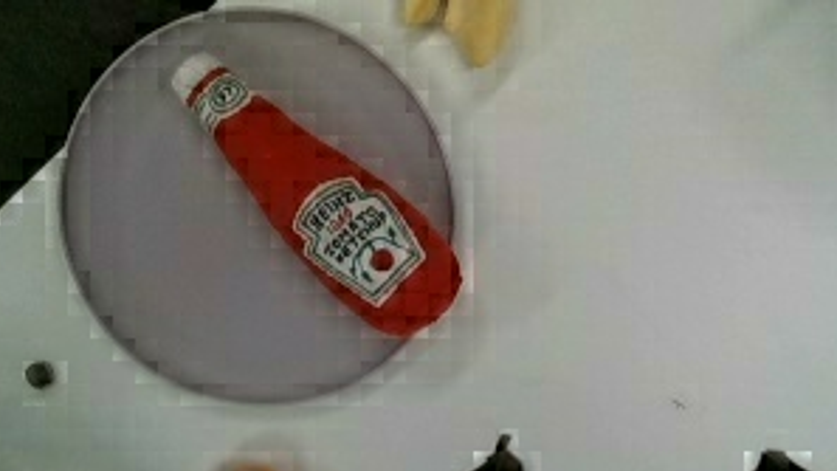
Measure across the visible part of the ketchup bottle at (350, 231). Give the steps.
True size: about 22.8 cm
Endpoints: (175, 91), (446, 308)
Size in pixels = sqrt((446 - 175)^2 + (308 - 91)^2) = 347 px
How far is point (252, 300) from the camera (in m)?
0.578
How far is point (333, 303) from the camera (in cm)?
57.7
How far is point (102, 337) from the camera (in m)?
0.576
